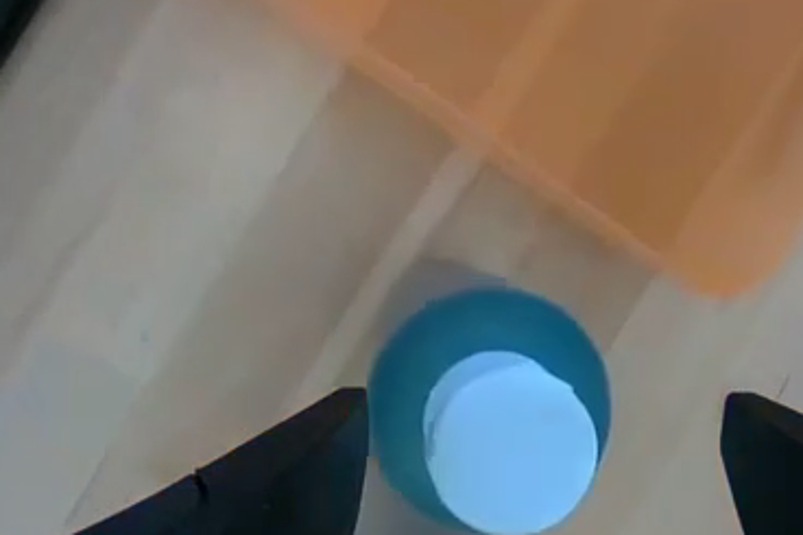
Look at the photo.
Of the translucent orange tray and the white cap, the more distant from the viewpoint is the translucent orange tray.
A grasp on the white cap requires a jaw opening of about 1 in.
